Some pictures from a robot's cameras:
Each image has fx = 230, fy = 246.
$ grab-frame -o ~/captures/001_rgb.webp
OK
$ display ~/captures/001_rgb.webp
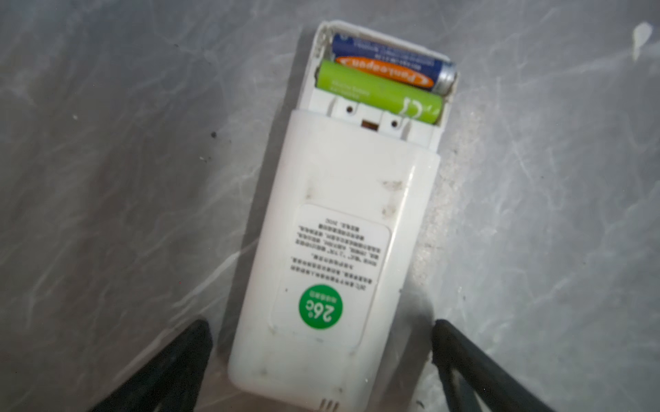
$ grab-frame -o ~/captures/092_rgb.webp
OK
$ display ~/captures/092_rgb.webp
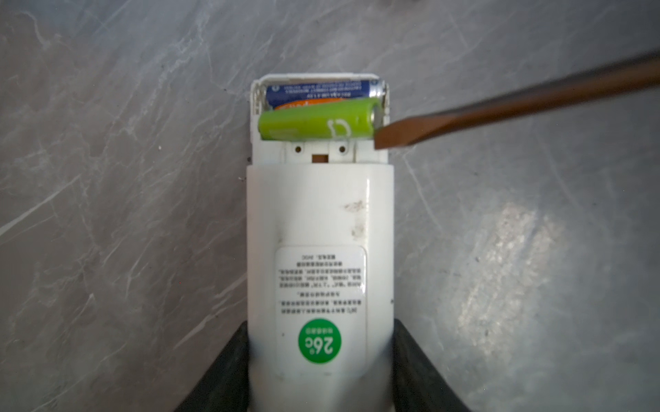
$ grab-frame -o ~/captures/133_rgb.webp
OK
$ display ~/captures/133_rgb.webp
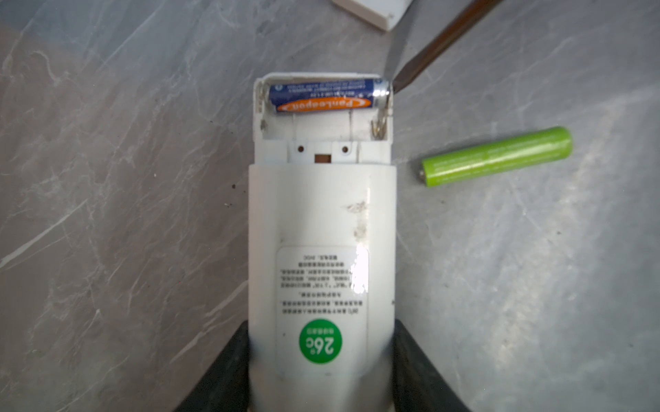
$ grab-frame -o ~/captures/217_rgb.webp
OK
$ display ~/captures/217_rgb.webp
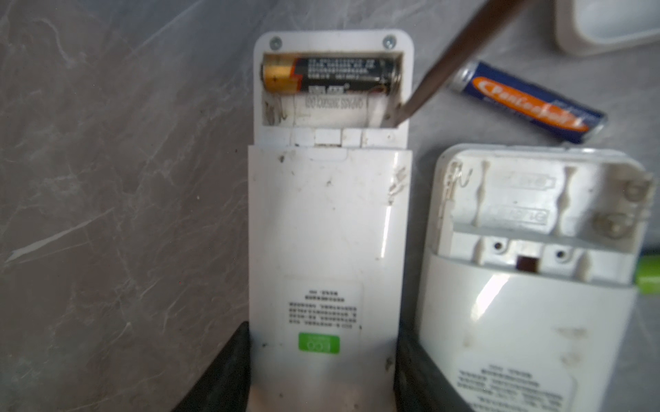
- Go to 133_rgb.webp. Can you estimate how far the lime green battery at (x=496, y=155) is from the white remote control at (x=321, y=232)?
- around 6.4cm
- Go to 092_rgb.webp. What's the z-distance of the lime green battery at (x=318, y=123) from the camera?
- around 8.0cm
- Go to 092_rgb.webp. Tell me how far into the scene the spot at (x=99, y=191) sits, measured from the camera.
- around 13.9cm
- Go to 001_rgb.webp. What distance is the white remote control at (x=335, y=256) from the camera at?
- around 7.8cm
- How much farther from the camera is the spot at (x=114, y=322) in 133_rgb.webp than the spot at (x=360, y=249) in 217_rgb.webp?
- 7.2cm
